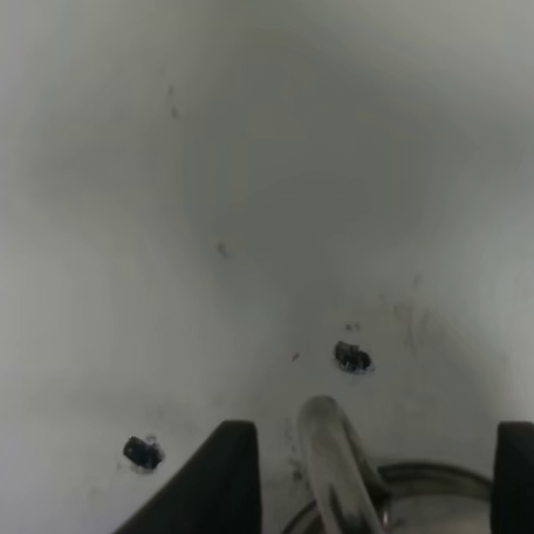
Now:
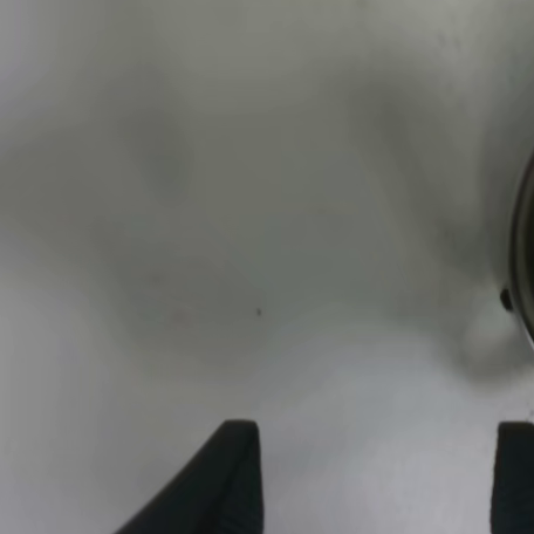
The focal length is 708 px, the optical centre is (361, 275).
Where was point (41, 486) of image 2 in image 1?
out of view
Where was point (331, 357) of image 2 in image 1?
out of view
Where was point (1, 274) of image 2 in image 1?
out of view
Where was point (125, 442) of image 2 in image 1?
out of view
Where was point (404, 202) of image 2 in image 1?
out of view
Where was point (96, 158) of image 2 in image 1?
out of view
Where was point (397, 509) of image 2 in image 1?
out of view
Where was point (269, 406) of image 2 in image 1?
out of view
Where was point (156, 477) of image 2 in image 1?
out of view
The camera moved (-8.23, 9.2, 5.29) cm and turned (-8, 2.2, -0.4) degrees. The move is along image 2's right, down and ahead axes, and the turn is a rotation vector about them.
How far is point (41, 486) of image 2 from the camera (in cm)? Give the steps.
Match in image 1: out of view, so can't triangulate
Depth ≈ 16.1 cm
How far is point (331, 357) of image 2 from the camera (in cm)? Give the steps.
Match in image 1: out of view, so can't triangulate
Depth ≈ 16.4 cm
